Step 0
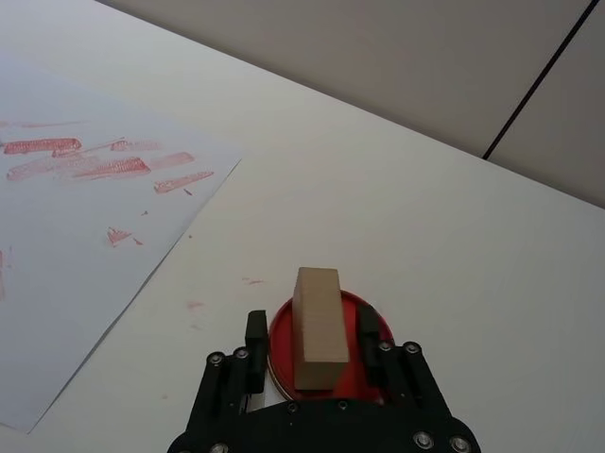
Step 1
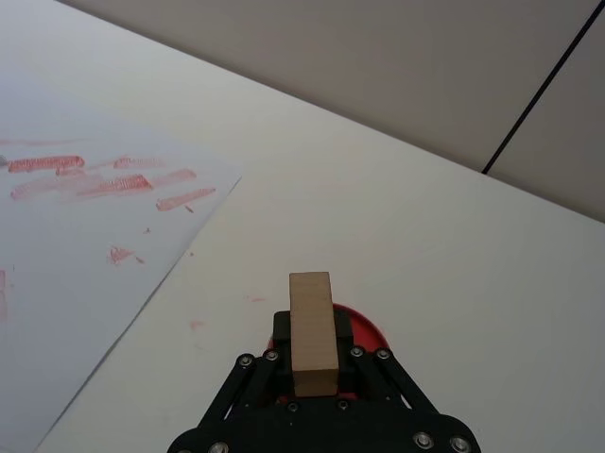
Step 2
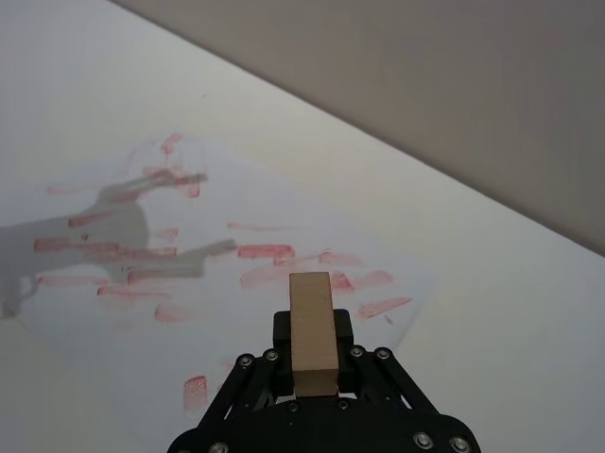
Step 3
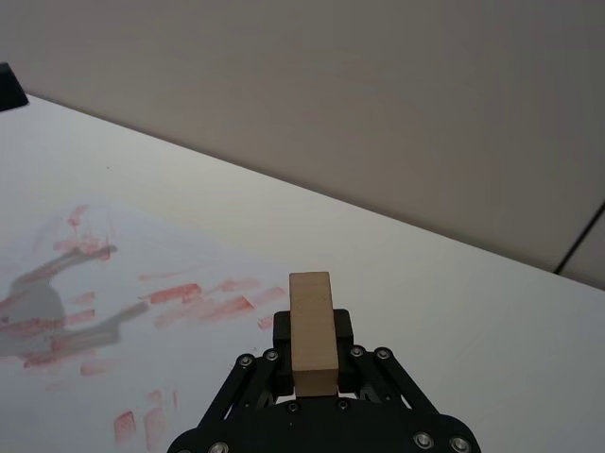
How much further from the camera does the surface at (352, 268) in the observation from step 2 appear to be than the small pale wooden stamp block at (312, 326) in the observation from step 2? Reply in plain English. Relative to the small pale wooden stamp block at (312, 326) in the observation from step 2, the surface at (352, 268) in the observation from step 2 is further back by 13.5 centimeters.
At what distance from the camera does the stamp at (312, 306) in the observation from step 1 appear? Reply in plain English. Relative to the camera, the stamp at (312, 306) in the observation from step 1 sits at a depth of 15.2 centimeters.
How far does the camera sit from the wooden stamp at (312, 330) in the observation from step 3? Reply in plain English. The estimated depth of the wooden stamp at (312, 330) in the observation from step 3 from the camera is 14.5 centimeters.
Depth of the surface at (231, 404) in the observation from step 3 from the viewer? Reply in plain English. The depth of the surface at (231, 404) in the observation from step 3 is 12.2 centimeters.
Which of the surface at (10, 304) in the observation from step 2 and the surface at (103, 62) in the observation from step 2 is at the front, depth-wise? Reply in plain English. In the depth comparison of the surface at (10, 304) in the observation from step 2 and the surface at (103, 62) in the observation from step 2, the closer one is the surface at (10, 304) in the observation from step 2.
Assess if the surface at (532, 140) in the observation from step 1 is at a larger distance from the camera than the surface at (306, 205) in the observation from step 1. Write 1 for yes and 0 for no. 1
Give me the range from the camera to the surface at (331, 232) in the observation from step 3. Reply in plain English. The depth of the surface at (331, 232) in the observation from step 3 is 38.9 centimeters.
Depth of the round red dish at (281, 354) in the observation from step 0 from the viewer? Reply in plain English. The round red dish at (281, 354) in the observation from step 0 has a depth from the camera of 18.3 centimeters.
